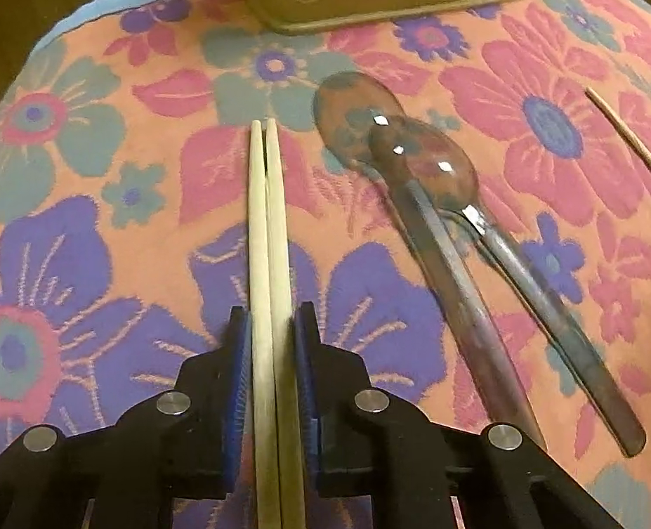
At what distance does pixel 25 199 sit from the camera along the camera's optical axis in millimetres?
141

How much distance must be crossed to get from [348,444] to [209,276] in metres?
0.081

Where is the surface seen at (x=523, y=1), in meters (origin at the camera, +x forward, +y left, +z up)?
(0.227, -0.139, 0.168)

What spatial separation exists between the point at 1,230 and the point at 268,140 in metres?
0.115

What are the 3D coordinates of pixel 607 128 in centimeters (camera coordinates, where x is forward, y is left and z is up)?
(18.3, -15.1, 6.5)

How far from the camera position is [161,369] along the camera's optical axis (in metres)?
0.124

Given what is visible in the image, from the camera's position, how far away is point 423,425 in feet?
0.250

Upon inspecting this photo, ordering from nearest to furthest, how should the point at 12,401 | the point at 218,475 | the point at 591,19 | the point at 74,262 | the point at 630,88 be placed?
the point at 218,475 → the point at 12,401 → the point at 74,262 → the point at 630,88 → the point at 591,19

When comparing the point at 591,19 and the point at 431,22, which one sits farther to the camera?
the point at 591,19

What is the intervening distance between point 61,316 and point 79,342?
0.012 metres

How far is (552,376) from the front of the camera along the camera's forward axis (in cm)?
13.2

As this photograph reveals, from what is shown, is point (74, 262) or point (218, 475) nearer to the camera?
point (218, 475)

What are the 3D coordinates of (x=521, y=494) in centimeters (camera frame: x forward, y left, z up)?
(6.0, -3.4, -3.9)

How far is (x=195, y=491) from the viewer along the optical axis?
67mm

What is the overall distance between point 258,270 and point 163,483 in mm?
84

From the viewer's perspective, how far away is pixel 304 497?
113 mm

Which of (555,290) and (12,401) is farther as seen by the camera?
(555,290)

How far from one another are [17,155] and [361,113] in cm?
15.2

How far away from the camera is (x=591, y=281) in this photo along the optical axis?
0.148m

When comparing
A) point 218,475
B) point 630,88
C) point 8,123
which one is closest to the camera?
point 218,475

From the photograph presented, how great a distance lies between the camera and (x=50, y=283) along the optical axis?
0.130 meters

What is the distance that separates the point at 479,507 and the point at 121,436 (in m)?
0.066

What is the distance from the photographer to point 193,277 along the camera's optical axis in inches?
5.39
